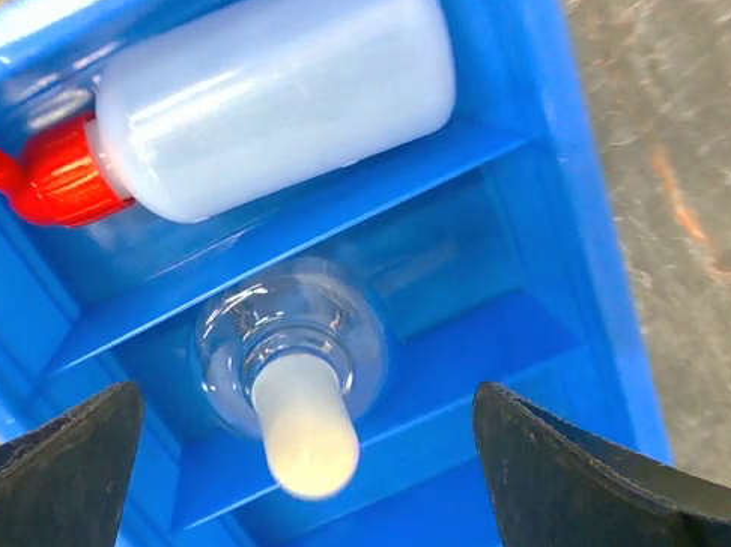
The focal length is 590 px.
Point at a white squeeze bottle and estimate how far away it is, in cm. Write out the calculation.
Position in the image: (321, 72)
Endpoints: (177, 29), (239, 203)
Span in the image = sqrt((239 - 177)^2 + (203 - 29)^2) = 185 px
Actual span ≈ 5.4 cm
Depth = focal length * actual span / span in the image = 590 * 5.4 / 185 = 17.2 cm
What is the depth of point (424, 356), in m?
0.26
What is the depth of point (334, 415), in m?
0.17
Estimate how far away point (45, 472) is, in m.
0.10
